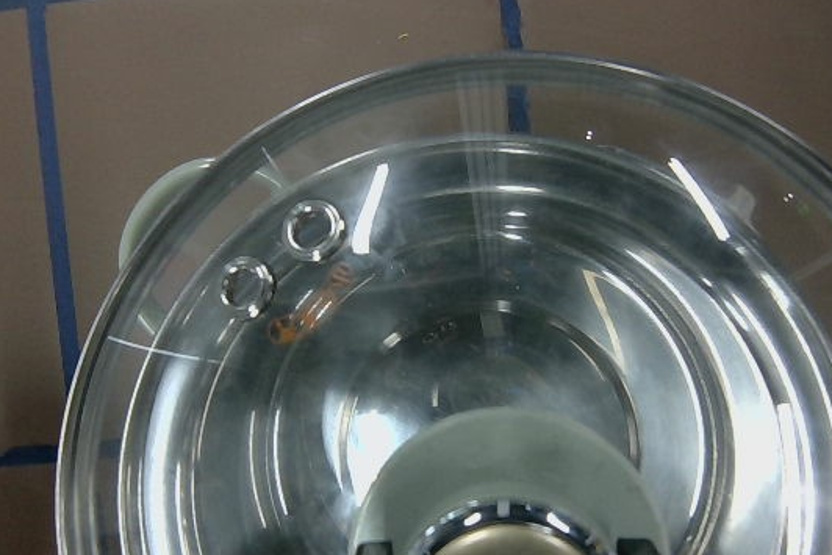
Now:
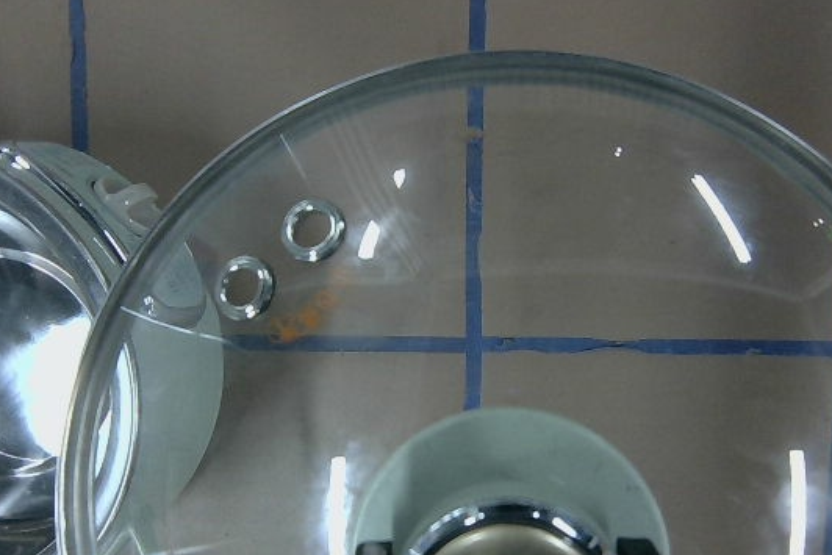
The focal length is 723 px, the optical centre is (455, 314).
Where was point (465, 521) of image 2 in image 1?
moved
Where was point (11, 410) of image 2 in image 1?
hidden
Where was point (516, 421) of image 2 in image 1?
moved
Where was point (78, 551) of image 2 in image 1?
moved
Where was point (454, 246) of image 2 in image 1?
out of view
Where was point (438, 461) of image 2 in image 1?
moved
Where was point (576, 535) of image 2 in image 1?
moved
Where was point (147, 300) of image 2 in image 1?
moved
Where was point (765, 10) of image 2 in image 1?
out of view
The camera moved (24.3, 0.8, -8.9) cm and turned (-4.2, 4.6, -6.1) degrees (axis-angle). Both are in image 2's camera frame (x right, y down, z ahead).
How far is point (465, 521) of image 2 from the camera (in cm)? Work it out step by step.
Same point in image 1: it moved, so can't triangulate
Depth by eye ≈ 14.1 cm
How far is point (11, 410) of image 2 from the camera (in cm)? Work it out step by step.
Same point in image 1: hidden, so can't triangulate
Depth by eye ≈ 41.8 cm
